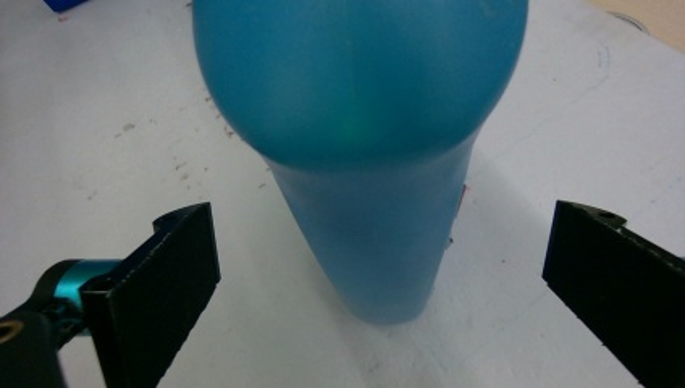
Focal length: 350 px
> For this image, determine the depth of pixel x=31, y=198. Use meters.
approximately 0.248 m
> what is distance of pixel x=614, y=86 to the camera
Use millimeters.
approximately 231 mm
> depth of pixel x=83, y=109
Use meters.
approximately 0.285 m
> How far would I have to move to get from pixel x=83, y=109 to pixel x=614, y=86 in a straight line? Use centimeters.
approximately 39.6 cm
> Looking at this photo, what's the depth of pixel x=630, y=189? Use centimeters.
approximately 19.8 cm
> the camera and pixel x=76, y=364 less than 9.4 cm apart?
no
